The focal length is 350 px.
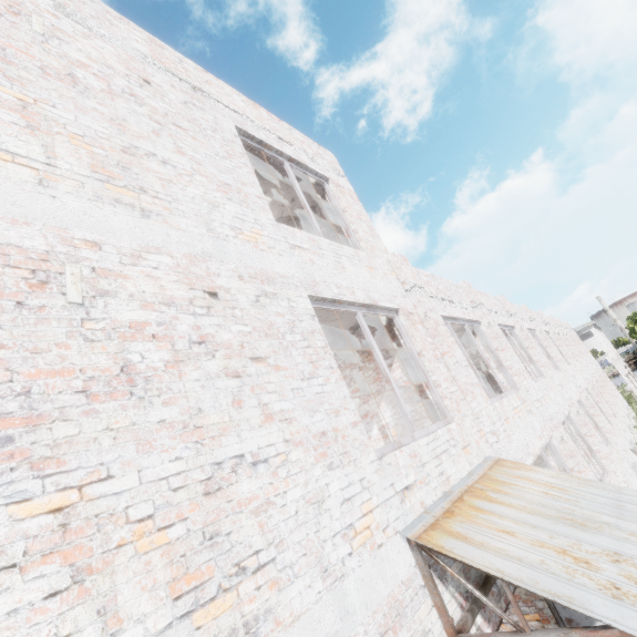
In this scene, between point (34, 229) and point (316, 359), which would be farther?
point (316, 359)

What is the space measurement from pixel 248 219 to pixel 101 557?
3.84m

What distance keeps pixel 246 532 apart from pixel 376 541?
4.59 ft

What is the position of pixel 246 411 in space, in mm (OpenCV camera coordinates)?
(-618, 801, 3066)

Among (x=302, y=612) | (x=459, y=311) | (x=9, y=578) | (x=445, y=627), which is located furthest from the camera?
(x=459, y=311)

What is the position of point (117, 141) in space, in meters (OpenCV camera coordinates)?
(-2.14, -1.89, 3.81)

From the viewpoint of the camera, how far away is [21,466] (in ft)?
6.25

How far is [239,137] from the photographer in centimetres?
620

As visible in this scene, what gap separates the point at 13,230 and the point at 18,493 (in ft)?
5.85

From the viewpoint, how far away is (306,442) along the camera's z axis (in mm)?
3338

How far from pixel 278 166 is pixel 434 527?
699cm

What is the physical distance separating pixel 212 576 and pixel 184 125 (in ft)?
17.0

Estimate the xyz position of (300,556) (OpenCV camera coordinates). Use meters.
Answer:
(-0.13, 1.80, 2.69)

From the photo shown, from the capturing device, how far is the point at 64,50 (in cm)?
402

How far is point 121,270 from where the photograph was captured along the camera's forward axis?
9.75 feet

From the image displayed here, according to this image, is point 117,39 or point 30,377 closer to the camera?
point 30,377

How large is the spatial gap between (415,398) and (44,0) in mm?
7835

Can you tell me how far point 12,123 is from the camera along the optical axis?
3023 millimetres

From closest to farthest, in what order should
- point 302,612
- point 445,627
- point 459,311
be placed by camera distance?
1. point 302,612
2. point 445,627
3. point 459,311

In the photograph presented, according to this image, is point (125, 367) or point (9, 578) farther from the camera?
point (125, 367)

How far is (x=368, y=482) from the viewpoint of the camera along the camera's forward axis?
11.9 ft

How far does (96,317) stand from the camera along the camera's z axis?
2.62 m

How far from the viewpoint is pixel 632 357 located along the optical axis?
213 feet
